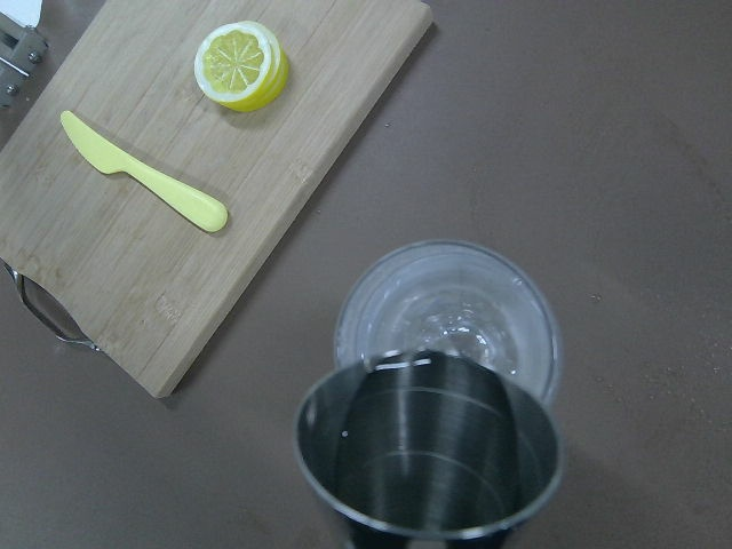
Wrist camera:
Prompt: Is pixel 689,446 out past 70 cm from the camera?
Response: No.

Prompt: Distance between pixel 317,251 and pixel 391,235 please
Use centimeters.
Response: About 5 cm.

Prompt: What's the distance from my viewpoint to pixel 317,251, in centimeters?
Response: About 37 cm.

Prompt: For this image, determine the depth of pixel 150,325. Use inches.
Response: About 15 in.

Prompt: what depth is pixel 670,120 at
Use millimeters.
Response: About 332 mm.

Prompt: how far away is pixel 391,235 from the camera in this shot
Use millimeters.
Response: About 362 mm.

